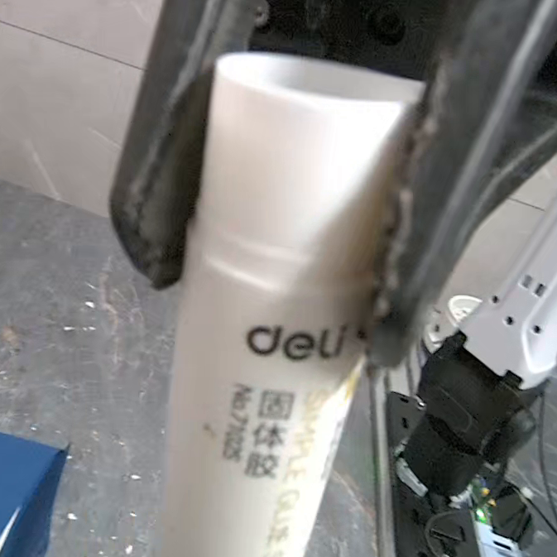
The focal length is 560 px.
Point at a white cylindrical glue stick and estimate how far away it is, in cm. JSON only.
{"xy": [289, 223], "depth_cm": 5.4}
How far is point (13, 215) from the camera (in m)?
0.708
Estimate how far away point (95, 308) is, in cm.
60.2
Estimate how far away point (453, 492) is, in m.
0.492
